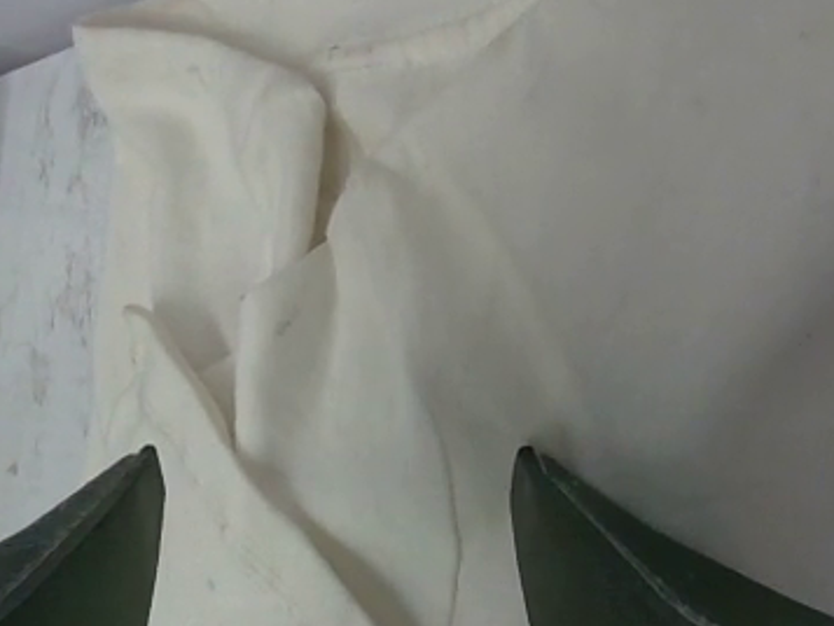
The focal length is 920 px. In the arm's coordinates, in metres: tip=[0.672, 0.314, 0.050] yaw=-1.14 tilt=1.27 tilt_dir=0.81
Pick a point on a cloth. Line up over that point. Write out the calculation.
Cloth: pixel (557, 176)
Where the gripper would land: (431, 481)
Gap right in the image ≈ 0.033 m
Gap up in the image ≈ 0.046 m
Image right, in the arm's axes = (cos(yaw), sin(yaw)) = (cos(-1.14), sin(-1.14)) = (0.418, -0.909)
Image up, in the arm's axes = (-sin(yaw), cos(yaw)) = (0.909, 0.418)
Move = gap right · image right + gap up · image up = 0.033 · (0.418, -0.909) + 0.046 · (0.909, 0.418) = (0.056, -0.011) m
Goal = tip + move = (0.672, 0.314) + (0.056, -0.011) = (0.728, 0.303) m
Distance to move = √(0.056² + (-0.011)²) = 0.057 m
Lined up before moving (within 0.02 m)? 0.057 ≥ 0.02, so no
